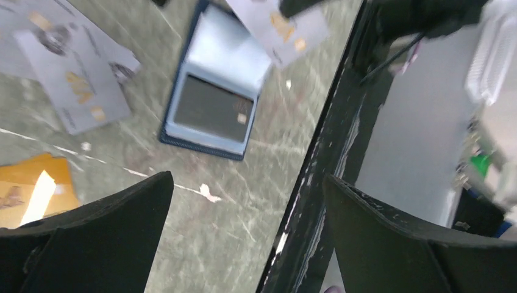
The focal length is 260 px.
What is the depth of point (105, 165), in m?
0.248
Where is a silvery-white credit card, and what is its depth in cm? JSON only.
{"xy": [288, 36], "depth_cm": 21.5}
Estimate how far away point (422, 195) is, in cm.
59.2
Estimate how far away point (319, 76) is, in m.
0.385
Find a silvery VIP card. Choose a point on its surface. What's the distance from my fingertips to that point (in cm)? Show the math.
Where the fingertips would meet: pixel (246, 179), depth ≈ 14.9 cm
Silvery VIP card: pixel (63, 53), depth ≈ 22.0 cm
Ahead = object depth − fingertip depth = 22.0 − 14.9 = 7.1 cm
Right of the fingertips ≈ -15.8 cm
Down from the fingertips ≈ -9.8 cm
Total distance = √(ahead² + right² + down²) = √(7.1² + (-15.8)² + (-9.8)²) = 19.9 cm
